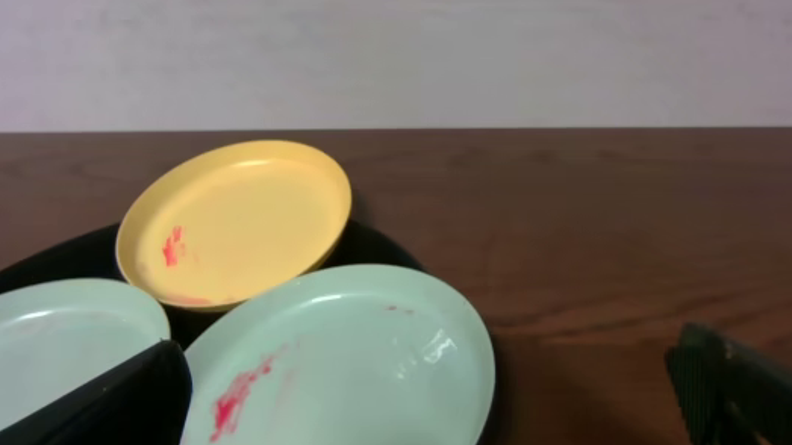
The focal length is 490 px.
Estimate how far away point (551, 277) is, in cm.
37.2
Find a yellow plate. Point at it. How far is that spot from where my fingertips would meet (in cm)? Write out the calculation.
Where the fingertips would meet: pixel (415, 373), depth ≈ 9.5 cm
Yellow plate: pixel (233, 224), depth ≈ 40.6 cm
Ahead = object depth - fingertip depth = 40.6 - 9.5 = 31.1 cm
Right of the fingertips ≈ -15.1 cm
Down from the fingertips ≈ -0.9 cm
Straight-line distance = sqrt(ahead^2 + right^2 + down^2) = sqrt(31.1^2 + (-15.1)^2 + (-0.9)^2) = 34.6 cm
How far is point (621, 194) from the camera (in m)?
0.471
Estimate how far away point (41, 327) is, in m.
0.327
